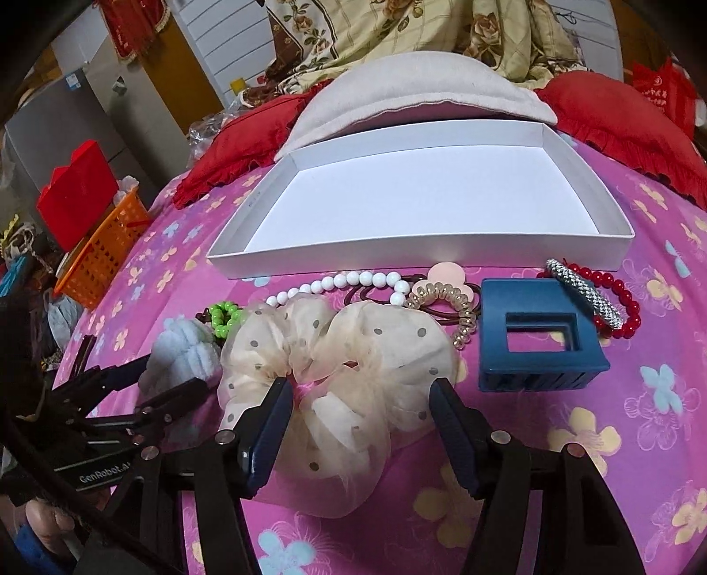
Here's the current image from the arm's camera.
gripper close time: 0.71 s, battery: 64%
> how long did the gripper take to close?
0.71 s
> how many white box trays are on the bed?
there's just one white box tray.
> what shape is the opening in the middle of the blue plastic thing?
roughly rectangular
> Distance of the empty white tray at x=442, y=252 from the lens? In mm, please.
It's 157 millimetres away.
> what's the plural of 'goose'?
geese
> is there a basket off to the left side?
yes, there is
